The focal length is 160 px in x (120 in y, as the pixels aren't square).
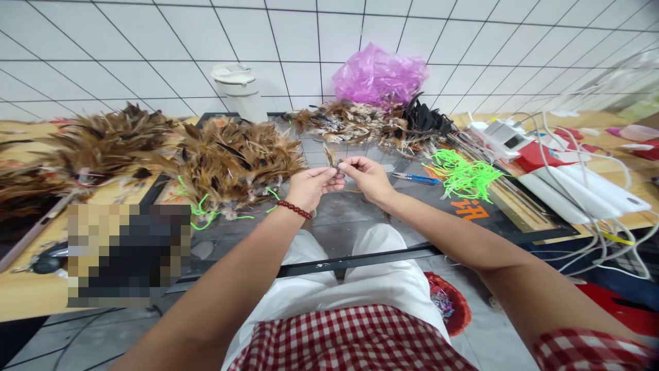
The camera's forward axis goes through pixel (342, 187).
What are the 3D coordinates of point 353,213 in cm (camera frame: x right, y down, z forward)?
(7.4, 24.2, 113.1)

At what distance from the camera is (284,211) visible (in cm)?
24.7

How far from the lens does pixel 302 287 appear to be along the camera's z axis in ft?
1.35

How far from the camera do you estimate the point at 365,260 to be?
0.839 feet

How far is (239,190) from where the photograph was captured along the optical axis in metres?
0.29

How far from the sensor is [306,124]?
49.1 cm

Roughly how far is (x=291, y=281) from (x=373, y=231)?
1.060 feet

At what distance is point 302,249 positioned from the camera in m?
0.57

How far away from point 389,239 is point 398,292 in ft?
0.62

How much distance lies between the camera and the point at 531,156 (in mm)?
450

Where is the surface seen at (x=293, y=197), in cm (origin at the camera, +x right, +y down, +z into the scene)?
(-7.9, 2.2, 25.9)

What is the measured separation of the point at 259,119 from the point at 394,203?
476mm

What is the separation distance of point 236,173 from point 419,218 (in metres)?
0.34

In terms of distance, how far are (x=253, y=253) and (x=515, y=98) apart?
1.01m

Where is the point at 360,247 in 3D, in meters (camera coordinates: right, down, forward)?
(0.063, 0.292, 0.595)

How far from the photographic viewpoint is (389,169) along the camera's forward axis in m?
1.03

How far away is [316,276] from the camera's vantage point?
0.46 meters
